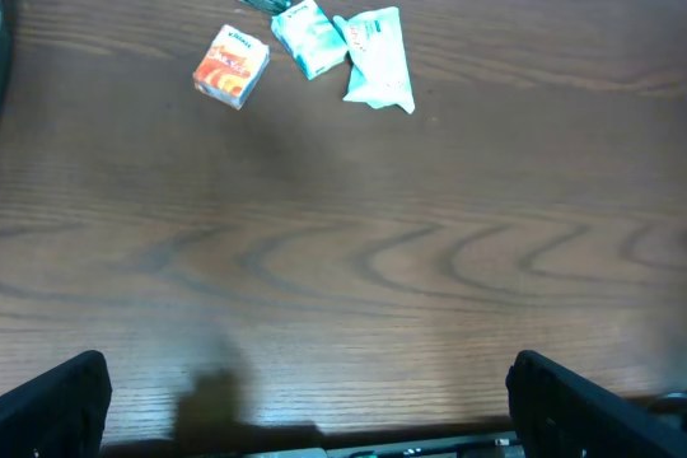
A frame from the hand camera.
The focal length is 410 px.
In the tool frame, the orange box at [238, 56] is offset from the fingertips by 6.7 cm to the left, 4.6 cm up and 38.5 cm forward.
